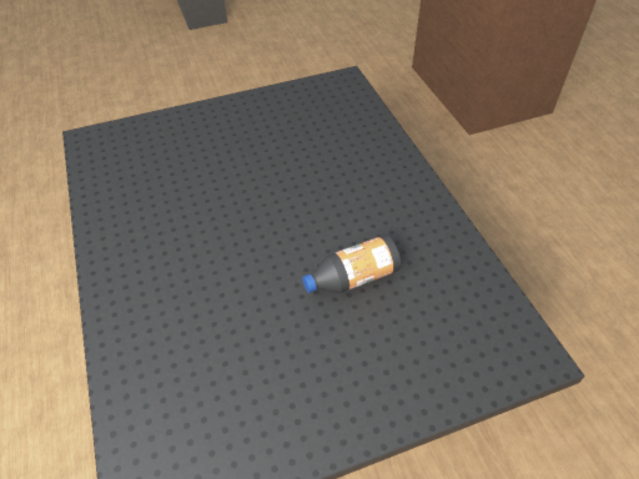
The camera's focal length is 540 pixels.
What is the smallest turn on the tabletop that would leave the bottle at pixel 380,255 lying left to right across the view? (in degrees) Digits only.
24
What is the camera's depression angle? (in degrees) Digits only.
50
